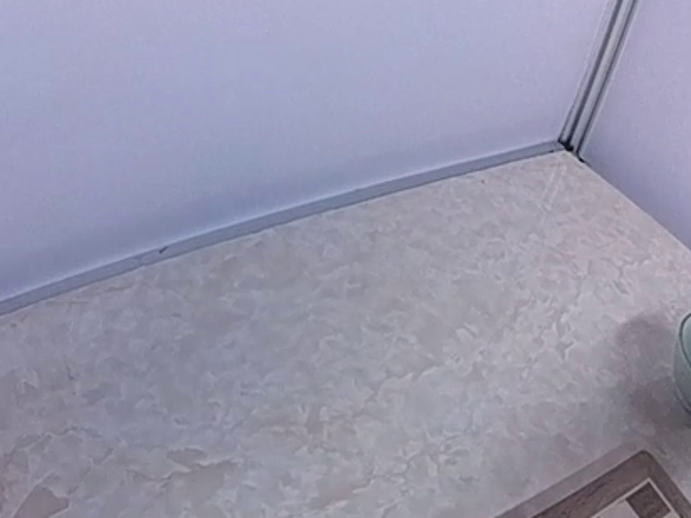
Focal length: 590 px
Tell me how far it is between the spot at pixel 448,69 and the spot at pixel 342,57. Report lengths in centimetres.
around 15.0 cm
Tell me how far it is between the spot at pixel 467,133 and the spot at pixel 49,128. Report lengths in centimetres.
around 50.7 cm
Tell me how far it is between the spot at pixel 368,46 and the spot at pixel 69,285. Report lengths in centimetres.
around 36.9 cm
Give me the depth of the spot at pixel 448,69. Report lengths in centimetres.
around 65.2 cm
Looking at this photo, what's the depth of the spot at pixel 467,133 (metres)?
around 0.747 m
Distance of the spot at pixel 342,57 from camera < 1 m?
yes
